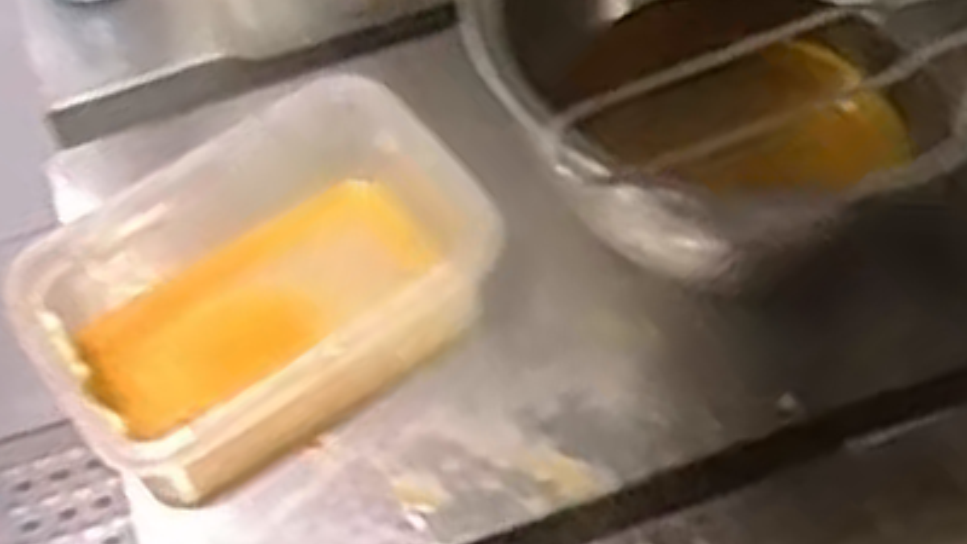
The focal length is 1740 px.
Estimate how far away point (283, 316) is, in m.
0.783
